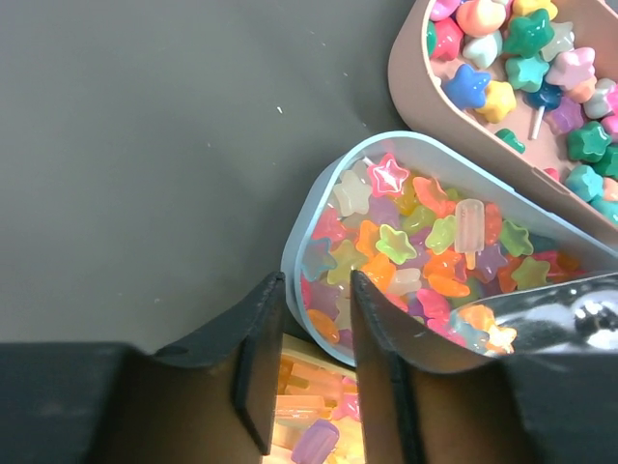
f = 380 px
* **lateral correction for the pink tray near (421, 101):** right
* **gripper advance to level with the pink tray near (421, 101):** 8.0 cm
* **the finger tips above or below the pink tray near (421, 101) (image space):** below
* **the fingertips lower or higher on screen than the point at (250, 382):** higher
